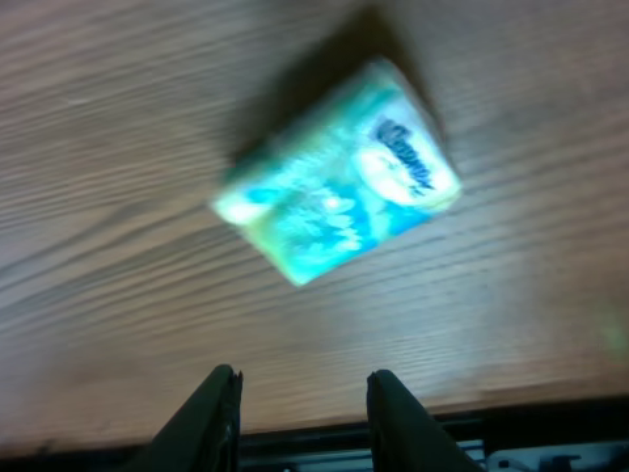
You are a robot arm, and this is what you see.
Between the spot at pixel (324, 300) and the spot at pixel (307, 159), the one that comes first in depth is the spot at pixel (307, 159).
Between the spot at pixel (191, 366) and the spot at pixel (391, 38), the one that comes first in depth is the spot at pixel (391, 38).
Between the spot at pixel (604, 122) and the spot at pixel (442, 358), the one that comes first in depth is the spot at pixel (604, 122).
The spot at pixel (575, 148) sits 15.6 cm from the camera.
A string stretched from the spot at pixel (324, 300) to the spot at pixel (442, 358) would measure 8.0 cm.
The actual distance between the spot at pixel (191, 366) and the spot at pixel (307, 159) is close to 18.5 cm.
